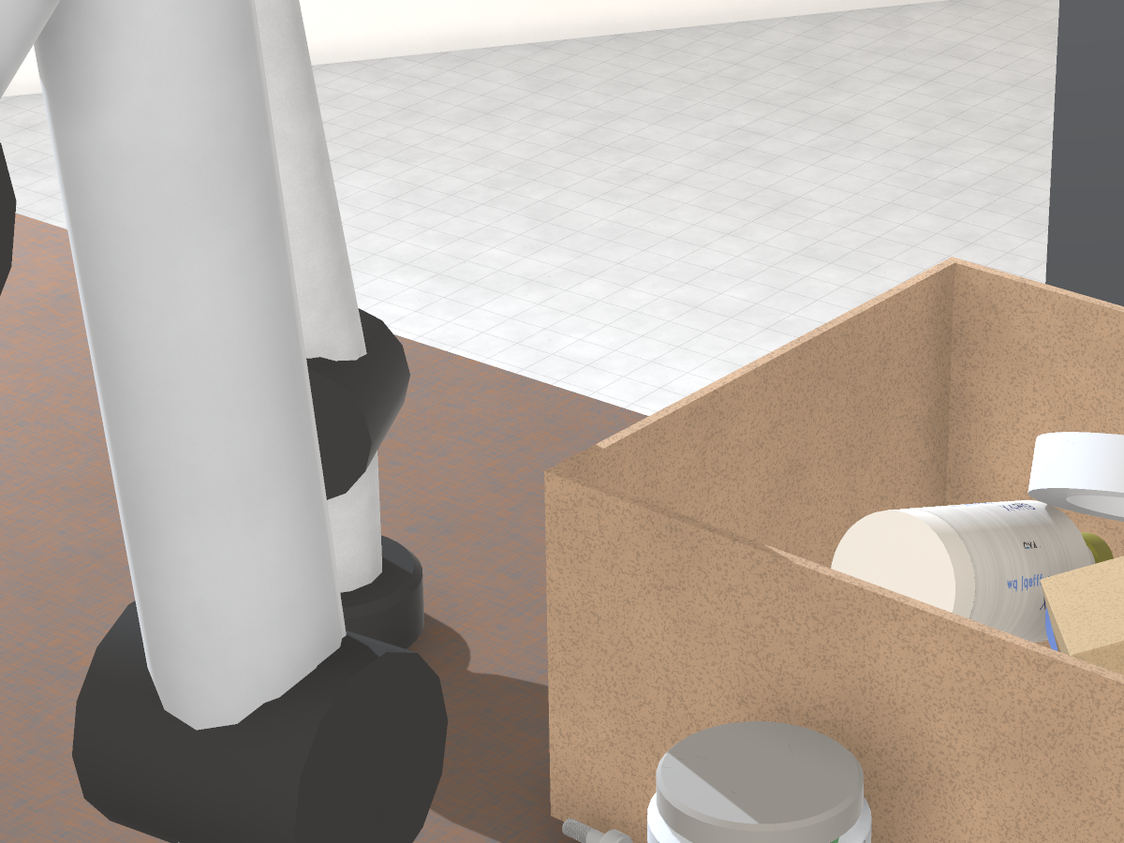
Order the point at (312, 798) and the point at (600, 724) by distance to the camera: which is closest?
Measured from the camera, the closer of the point at (312, 798) and the point at (600, 724) is the point at (312, 798).

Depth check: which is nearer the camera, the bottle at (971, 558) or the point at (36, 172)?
Of the bottle at (971, 558) and the point at (36, 172), the camera is closer to the bottle at (971, 558).

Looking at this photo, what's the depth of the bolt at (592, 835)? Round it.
The camera sees the bolt at (592, 835) at a depth of 5 ft.

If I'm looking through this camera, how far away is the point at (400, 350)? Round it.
In this image, the depth of the point at (400, 350) is roughly 5 ft.

